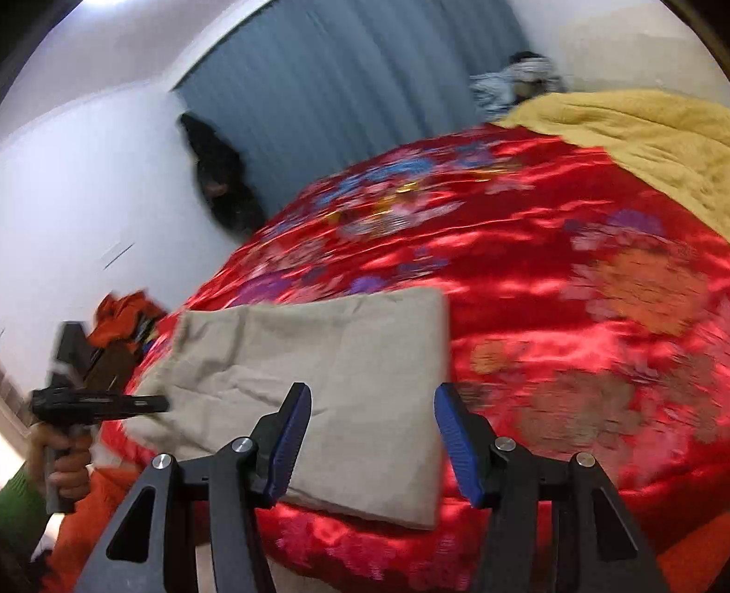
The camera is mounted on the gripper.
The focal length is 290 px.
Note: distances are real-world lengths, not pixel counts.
* **Euclidean pixel (365, 136)–pixel (325, 454):** 239.9 cm
* **deeper object, pixel (325, 454) vs pixel (357, 112):** pixel (357, 112)
* **pixel (568, 123) distance to camera:** 65.3 cm
* **pixel (415, 224) to pixel (575, 398) dist:** 38.0 cm
* **closer: pixel (466, 147) or pixel (415, 224):** pixel (415, 224)
